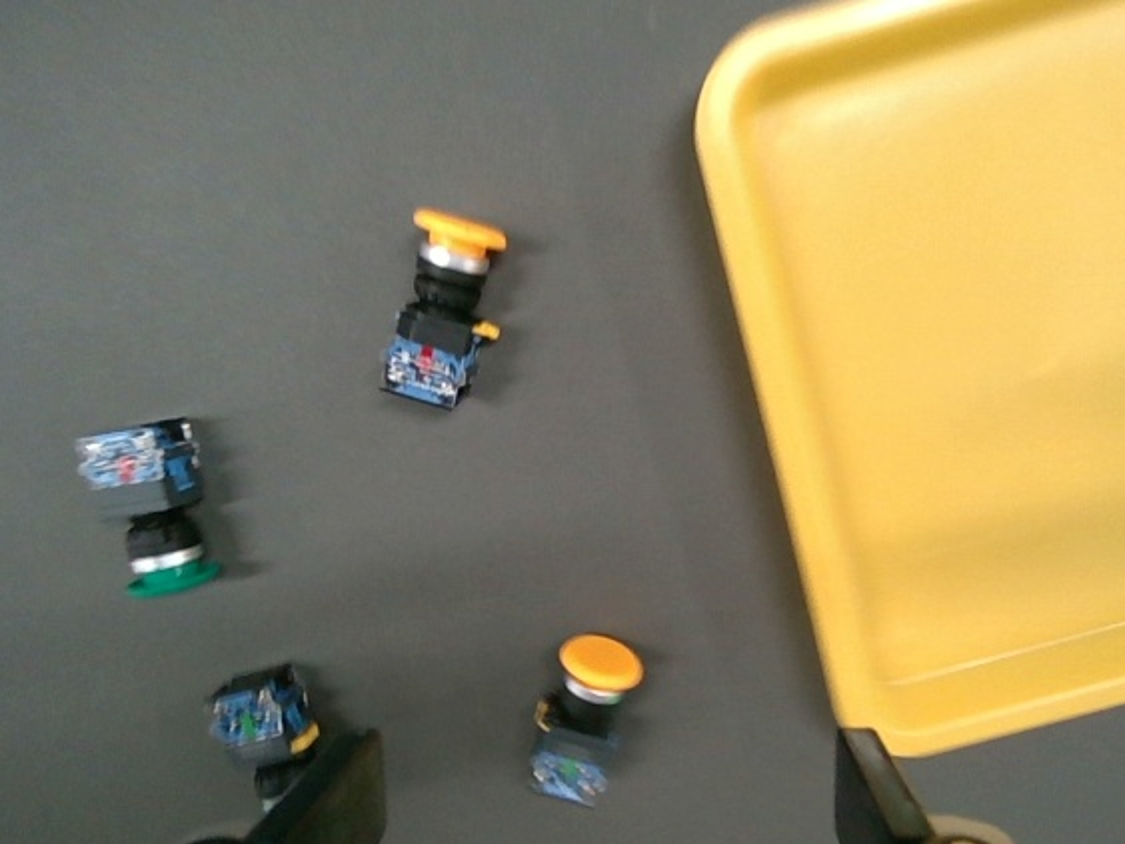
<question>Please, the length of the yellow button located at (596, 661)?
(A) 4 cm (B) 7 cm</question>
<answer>A</answer>
